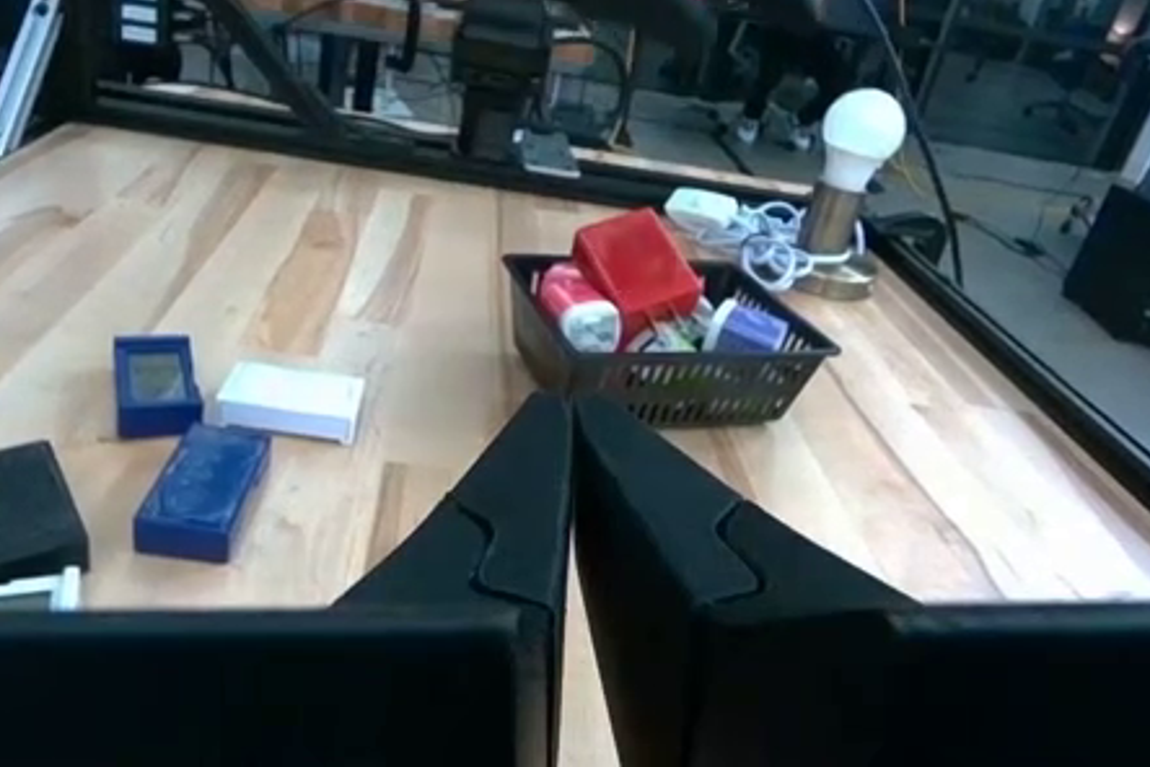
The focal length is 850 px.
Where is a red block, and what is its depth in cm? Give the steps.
Location: (628, 257)
Edge pixels: (606, 220), (665, 318)
Span in the image = √((665 - 606)² + (318 - 220)²) = 114 px
Actual span ≈ 5.9 cm
Depth = focal length · actual span / span in the image = 850 · 5.9 / 114 = 44.0 cm
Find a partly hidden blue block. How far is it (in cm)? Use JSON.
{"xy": [195, 503], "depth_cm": 30.8}
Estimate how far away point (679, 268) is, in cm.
42.5
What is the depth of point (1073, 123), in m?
4.201
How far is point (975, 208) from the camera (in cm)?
414.7
